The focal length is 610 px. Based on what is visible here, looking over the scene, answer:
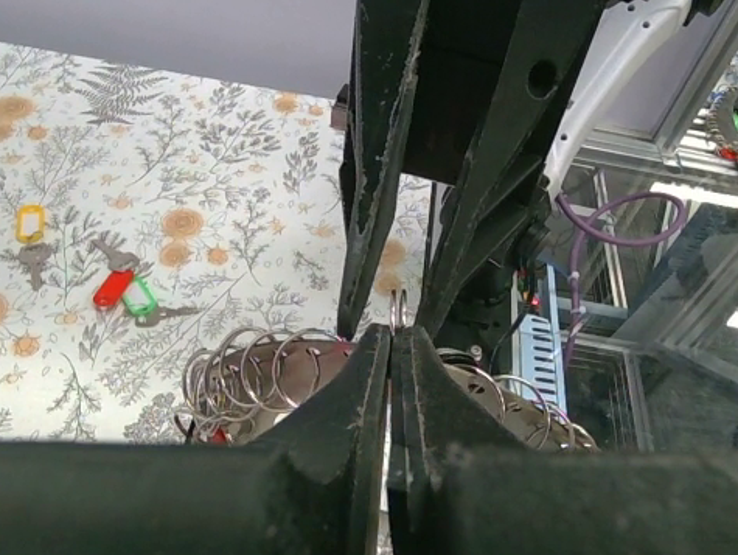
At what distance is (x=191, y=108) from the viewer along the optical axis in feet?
2.355

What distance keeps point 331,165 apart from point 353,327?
533 mm

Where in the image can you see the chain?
(400, 310)

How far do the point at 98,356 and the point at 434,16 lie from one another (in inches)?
17.41

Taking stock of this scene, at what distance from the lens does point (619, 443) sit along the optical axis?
0.502 metres

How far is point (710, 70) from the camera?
0.684 m

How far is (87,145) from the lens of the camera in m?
0.660

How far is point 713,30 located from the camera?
0.659 metres

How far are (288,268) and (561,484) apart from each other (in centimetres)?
55.8

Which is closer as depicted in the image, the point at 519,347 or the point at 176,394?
the point at 176,394

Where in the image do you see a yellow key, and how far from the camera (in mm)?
(28, 223), 584 mm

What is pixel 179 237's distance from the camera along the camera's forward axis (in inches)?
23.35

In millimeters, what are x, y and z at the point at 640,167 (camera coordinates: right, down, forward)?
(349, -142, 753)

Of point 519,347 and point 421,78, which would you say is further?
point 519,347

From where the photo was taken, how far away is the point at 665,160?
76.1 centimetres

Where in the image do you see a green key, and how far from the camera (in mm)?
(140, 296), 542 mm

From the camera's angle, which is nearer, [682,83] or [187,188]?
[187,188]

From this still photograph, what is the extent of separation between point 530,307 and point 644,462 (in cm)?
56.8

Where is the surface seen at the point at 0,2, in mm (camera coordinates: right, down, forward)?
(-462, -346, 770)

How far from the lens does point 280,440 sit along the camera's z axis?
8.0 centimetres
